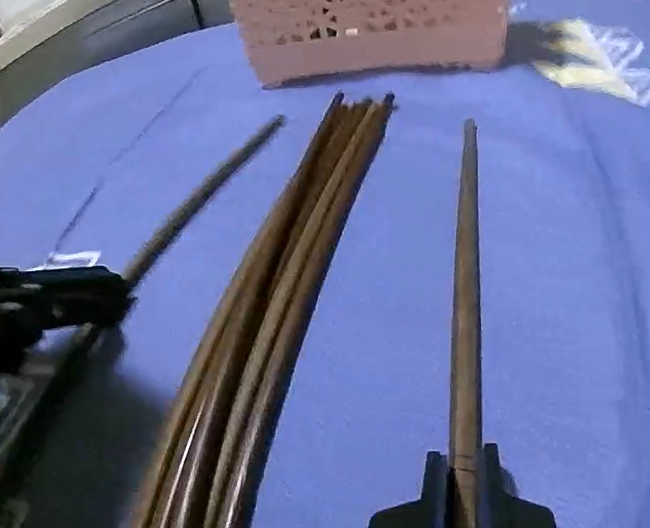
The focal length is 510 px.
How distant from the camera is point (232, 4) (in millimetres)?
279

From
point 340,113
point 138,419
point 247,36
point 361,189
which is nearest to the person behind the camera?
point 138,419

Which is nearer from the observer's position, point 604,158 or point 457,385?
point 457,385

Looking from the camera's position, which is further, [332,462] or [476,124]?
[476,124]

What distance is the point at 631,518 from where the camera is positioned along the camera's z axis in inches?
3.74

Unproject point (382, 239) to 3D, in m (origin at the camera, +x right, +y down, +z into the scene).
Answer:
(0.021, -0.009, 0.187)

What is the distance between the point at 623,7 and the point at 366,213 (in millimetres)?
318

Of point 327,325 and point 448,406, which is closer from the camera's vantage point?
point 448,406

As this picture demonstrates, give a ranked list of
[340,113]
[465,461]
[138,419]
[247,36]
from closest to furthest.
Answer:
[465,461]
[138,419]
[340,113]
[247,36]

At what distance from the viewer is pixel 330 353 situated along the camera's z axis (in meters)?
0.159

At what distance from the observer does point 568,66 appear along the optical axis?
0.822 feet

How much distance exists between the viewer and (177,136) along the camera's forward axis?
305 mm

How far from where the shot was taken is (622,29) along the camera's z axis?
286 millimetres

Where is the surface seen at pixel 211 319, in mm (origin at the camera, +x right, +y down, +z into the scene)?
(-42, 19, 181)

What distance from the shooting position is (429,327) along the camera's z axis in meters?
0.154

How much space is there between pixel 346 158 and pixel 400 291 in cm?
8.0

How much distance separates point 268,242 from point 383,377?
0.077 metres

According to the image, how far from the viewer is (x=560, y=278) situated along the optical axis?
0.151 metres

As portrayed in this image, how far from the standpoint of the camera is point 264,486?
135 mm

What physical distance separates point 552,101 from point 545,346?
0.147 metres

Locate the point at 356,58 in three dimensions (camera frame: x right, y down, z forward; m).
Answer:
(0.012, -0.121, 0.285)

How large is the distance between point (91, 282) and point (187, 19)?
65.7 cm

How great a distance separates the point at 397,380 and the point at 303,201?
0.096 meters
